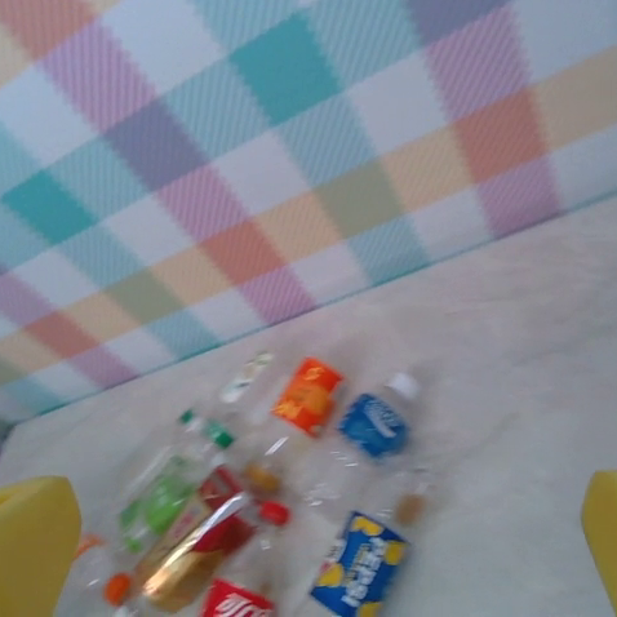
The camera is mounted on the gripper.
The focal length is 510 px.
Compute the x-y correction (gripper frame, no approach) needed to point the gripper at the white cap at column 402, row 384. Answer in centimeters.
right by 8.0 cm / down by 22.4 cm
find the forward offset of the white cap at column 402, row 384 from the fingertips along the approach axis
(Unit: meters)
0.363 m
